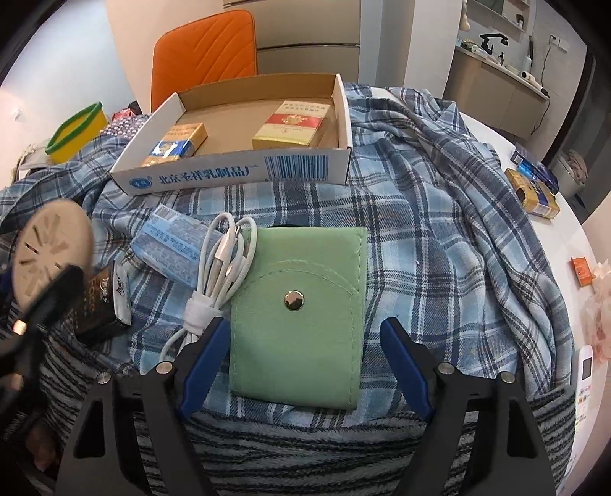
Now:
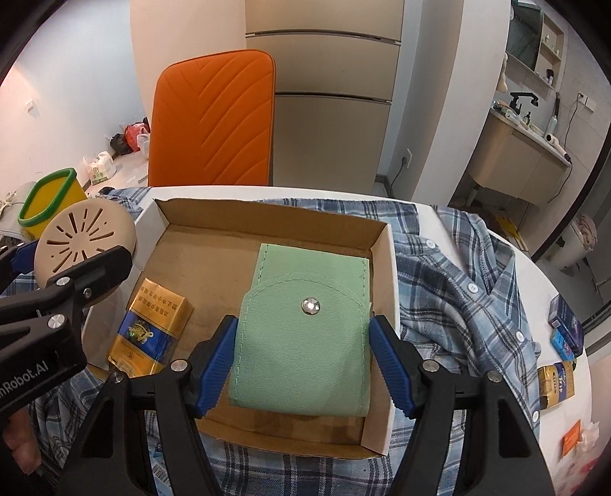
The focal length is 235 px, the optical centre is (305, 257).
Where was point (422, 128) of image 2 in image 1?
[395, 67]
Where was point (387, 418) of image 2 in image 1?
[343, 129]
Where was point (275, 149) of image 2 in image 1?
hidden
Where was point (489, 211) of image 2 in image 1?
hidden
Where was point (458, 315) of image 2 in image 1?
[399, 113]
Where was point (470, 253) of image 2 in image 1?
[415, 103]
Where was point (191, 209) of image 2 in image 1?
[204, 93]
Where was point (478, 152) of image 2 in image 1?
[453, 85]
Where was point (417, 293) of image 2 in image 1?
[368, 113]
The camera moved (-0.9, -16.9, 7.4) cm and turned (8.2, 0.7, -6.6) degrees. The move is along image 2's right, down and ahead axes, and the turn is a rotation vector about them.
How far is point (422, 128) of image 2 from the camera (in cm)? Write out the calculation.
Match in image 1: (395, 67)
Lens distortion: too large to triangulate
Estimated depth ≈ 91.3 cm
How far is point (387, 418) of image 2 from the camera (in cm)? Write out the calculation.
Match in image 1: (343, 129)
Lens distortion: too large to triangulate
Estimated depth ≈ 10.8 cm
